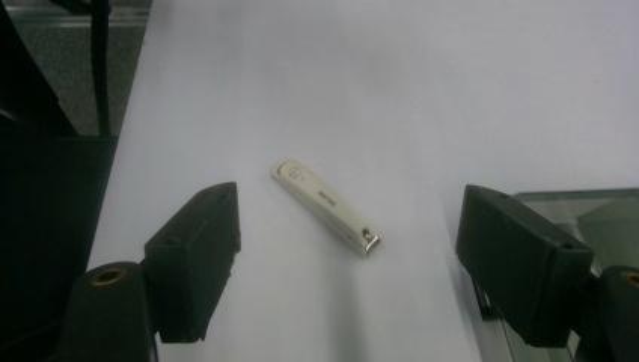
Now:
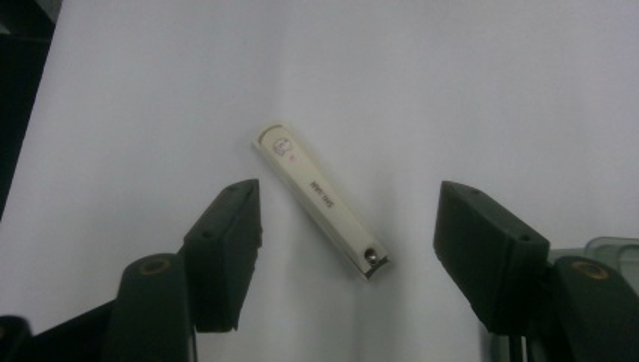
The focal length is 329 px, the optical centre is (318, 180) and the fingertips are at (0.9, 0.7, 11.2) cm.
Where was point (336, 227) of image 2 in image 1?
[339, 216]
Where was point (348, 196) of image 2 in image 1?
[352, 197]
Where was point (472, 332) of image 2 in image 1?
[455, 289]
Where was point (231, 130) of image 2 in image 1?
[255, 167]
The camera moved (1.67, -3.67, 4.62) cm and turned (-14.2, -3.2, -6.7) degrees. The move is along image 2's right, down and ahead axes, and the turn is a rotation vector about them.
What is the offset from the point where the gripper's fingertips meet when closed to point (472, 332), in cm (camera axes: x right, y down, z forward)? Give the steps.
Same point in image 1: (455, 289)
Lens distortion: small
With the camera's turn undone = (455, 289) rotated by (14.2, 3.2, 6.7) degrees = (460, 221)
Parallax in y = 221 - 332 = -111 px
Pixels from centre = 221 - 180 = 41 px
Depth = (focal length * move down - pixels from centre * move ahead) / parallax = (329 * (-3.67) - 41 * 4.62) / (-111) = (-1207.43 - 189.42) / (-111) = -1396.85 / (-111) = 12.6 cm
Right of the camera = (x - centre x) * depth / focal length = (472 - 318) * 12.6 / 329 = 5.9 cm
Down from the camera = (y - centre y) * depth / focal length = (332 - 180) * 12.6 / 329 = 5.8 cm
From the fingertips = (right, down, depth) - fingertips = (5.9, 5.8, 12.6) - (0.9, 0.7, 11.2) = (5.0, 5.1, 1.4) cm
Between the fingers? no
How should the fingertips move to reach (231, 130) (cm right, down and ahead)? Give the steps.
Same point in image 1: (255, 167)
Lens distortion: small
With the camera's turn undone = (255, 167) rotated by (14.2, 3.2, 6.7) degrees = (278, 77)
Parallax in y = 77 - 130 = -53 px
Pixels from centre = 77 - 180 = -103 px
Depth = (focal length * move down - pixels from centre * move ahead) / parallax = (329 * (-3.67) - (-103) * 4.62) / (-53) = (-1207.43 - (-475.86)) / (-53) = -731.57 / (-53) = 13.8 cm
Right of the camera = (x - centre x) * depth / focal length = (231 - 318) * 13.8 / 329 = -3.6 cm
Down from the camera = (y - centre y) * depth / focal length = (130 - 180) * 13.8 / 329 = -2.1 cm
From the fingertips = (right, down, depth) - fingertips = (-3.6, -2.1, 13.8) - (0.9, 0.7, 11.2) = (-4.5, -2.8, 2.6) cm
Between the fingers? no
